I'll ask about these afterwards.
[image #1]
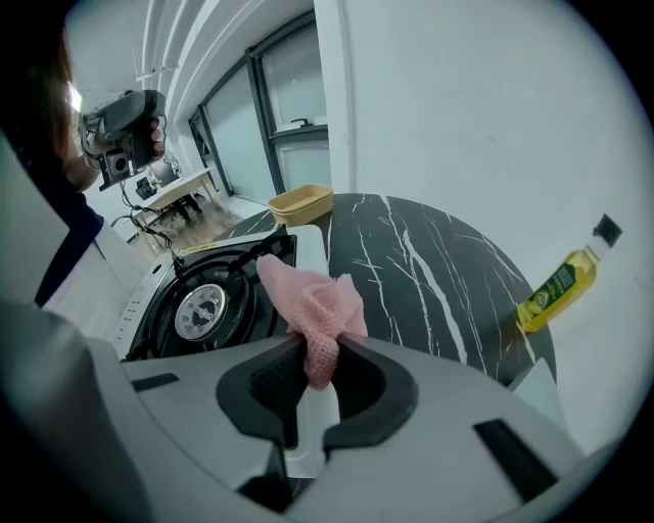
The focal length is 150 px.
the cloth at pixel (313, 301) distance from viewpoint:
9.6 cm.
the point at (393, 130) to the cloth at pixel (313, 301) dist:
71.6 cm.
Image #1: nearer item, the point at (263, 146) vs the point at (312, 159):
The point at (312, 159).
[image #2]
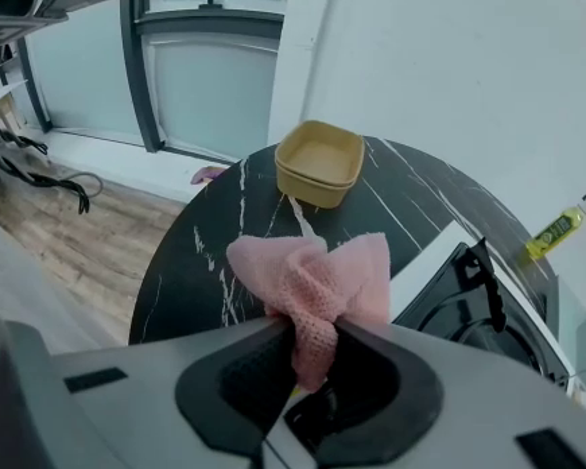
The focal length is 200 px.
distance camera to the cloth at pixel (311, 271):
9.9 cm.
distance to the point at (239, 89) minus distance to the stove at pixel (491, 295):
75.9 cm.
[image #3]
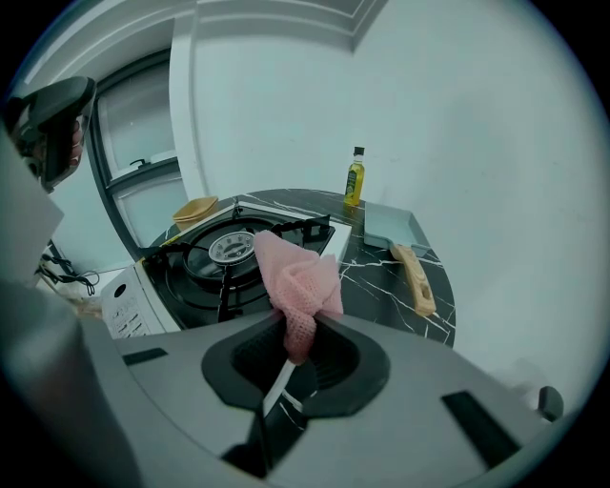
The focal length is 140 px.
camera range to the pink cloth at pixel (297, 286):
9.5 cm.
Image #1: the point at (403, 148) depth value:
50.5 cm.
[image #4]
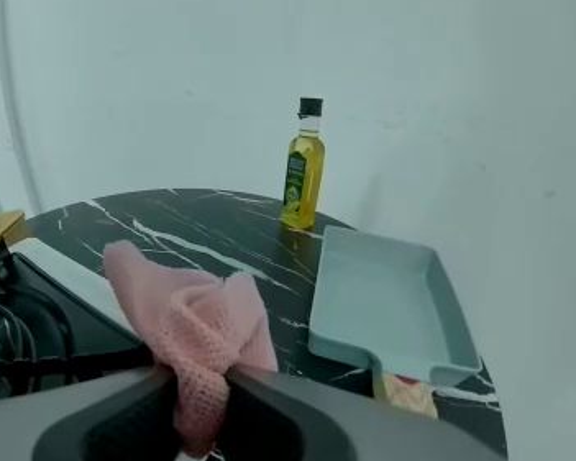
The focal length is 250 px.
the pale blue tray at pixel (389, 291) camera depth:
31.8 cm.
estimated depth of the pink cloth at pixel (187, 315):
8.7 cm.
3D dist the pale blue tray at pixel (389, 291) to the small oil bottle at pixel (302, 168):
21.4 cm.
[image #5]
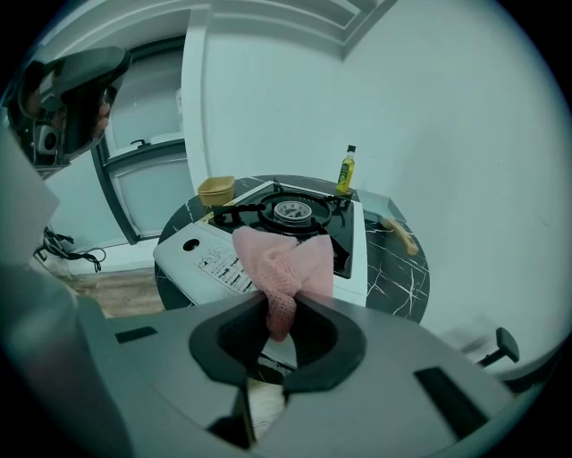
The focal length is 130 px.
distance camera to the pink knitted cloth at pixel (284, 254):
10.0 cm.
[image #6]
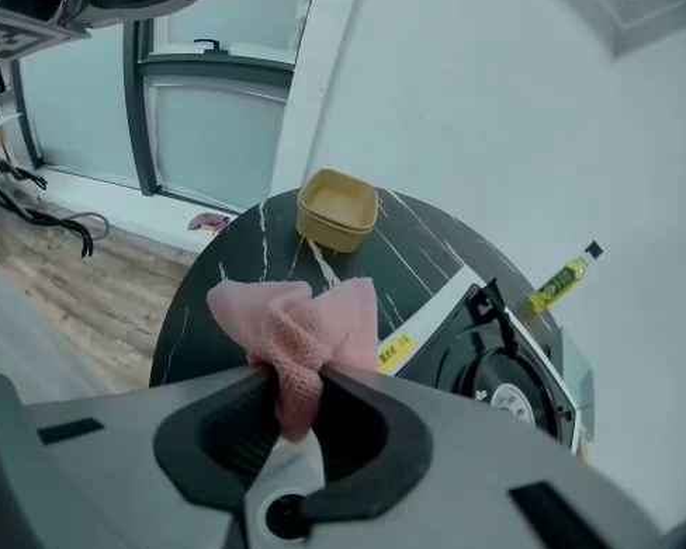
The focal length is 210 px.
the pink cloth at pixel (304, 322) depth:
9.6 cm.
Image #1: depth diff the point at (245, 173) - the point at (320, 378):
179.2 cm.
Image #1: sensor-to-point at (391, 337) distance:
17.5 cm.
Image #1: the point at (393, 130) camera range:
48.0 cm.
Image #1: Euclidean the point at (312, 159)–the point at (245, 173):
130.6 cm.
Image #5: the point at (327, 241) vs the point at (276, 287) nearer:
The point at (276, 287).
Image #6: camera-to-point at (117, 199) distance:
84.6 cm.
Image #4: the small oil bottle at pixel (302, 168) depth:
39.2 cm.
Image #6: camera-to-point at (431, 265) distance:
38.2 cm.
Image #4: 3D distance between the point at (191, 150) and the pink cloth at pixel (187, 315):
77.5 cm.
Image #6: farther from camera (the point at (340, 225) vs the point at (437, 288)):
The point at (437, 288).
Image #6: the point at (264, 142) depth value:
87.0 cm.
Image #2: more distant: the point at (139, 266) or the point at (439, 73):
The point at (139, 266).
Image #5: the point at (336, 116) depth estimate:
82.1 cm.
